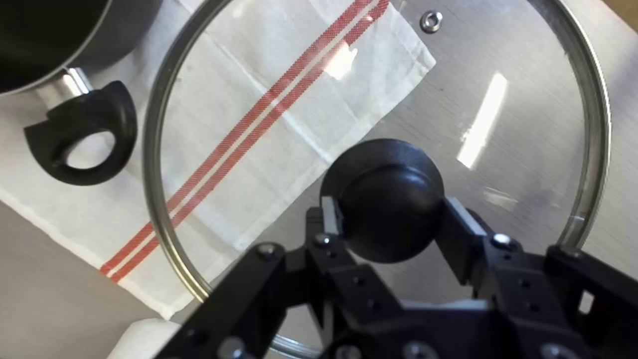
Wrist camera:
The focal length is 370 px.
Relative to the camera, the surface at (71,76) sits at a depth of 24.4 cm.
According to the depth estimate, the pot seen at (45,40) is 32.6 cm from the camera.
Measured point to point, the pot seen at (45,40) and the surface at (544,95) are 45.9 cm apart.
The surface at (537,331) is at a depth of 7.8 cm.
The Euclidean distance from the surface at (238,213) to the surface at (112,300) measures 18.5 cm.
